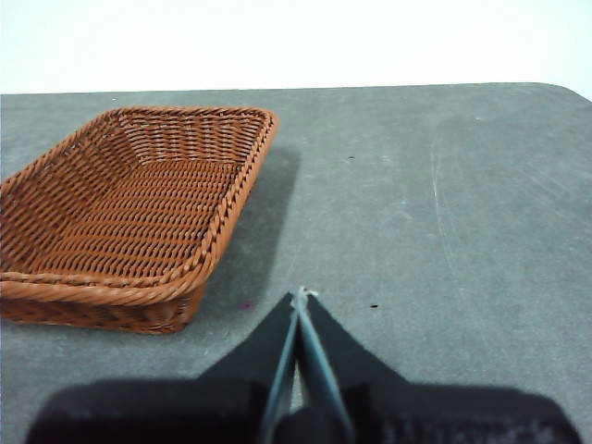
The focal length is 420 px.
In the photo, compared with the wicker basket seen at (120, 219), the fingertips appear lower.
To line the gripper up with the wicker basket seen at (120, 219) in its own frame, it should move 16 centimetres left and 6 centimetres down.
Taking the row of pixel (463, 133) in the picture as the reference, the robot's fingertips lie below it.
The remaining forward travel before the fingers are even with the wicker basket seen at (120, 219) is 23 centimetres.
